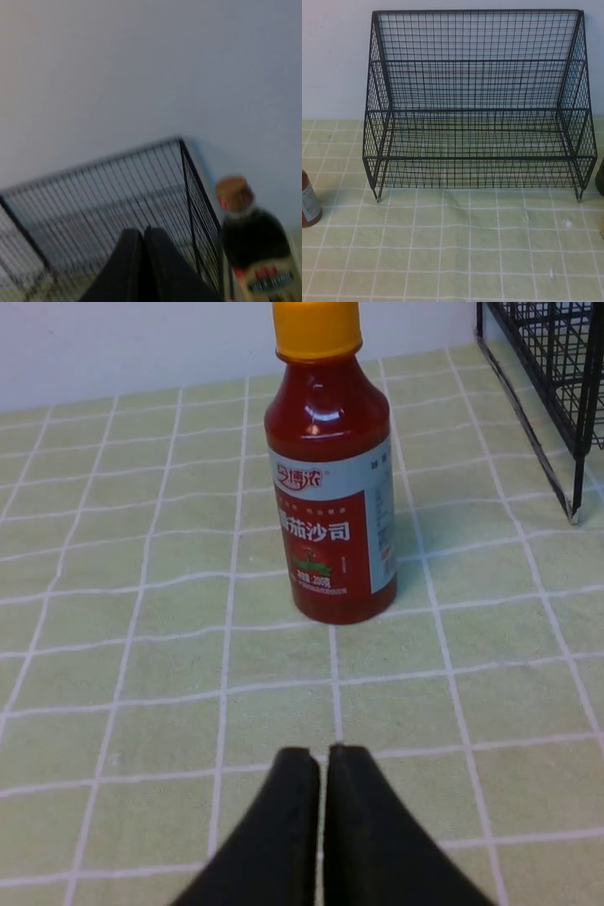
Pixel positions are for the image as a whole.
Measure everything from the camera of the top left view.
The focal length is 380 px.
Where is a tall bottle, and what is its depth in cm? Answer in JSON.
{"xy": [252, 243], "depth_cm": 39.0}
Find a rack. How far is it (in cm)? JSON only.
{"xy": [106, 197], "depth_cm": 66.4}
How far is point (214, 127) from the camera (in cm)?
56.8
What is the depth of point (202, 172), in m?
0.610
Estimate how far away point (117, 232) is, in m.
0.695
